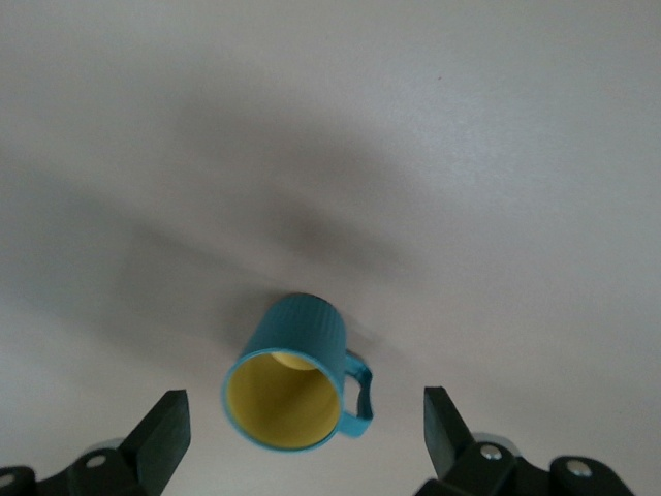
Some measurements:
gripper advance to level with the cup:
15.7 cm
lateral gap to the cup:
left: 2.8 cm
